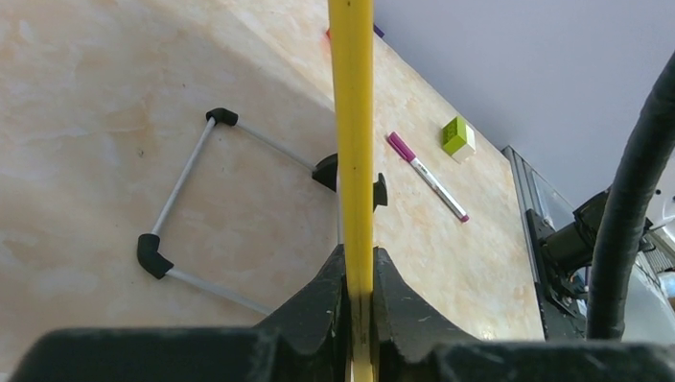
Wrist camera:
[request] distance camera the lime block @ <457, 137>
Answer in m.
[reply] ~0.603 m.
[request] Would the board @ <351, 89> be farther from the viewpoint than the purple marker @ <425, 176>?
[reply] No.
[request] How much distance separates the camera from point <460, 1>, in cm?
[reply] ~72.8 cm.
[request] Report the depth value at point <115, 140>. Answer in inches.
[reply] ~10.4 in.
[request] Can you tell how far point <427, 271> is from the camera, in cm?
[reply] ~39.5 cm.
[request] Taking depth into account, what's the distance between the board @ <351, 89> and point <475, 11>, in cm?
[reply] ~76.6 cm.
